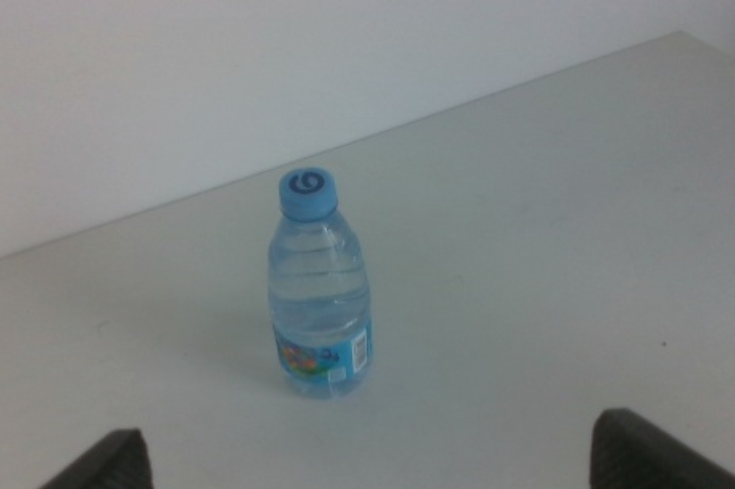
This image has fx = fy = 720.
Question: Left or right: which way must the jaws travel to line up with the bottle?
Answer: left

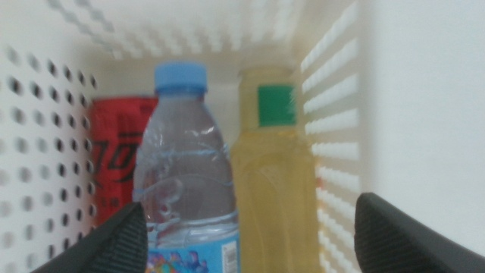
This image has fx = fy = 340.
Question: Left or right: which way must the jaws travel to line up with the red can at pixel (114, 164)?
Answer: left

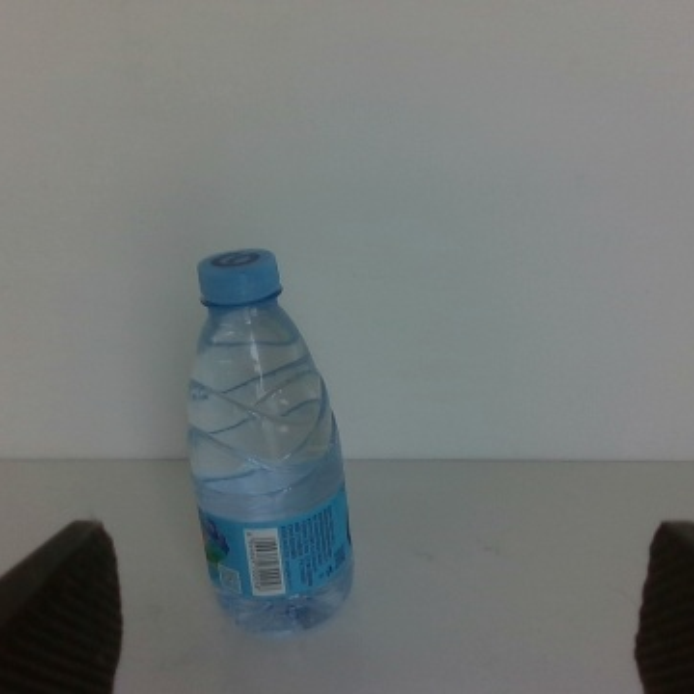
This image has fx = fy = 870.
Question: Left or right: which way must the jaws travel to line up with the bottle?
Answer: left

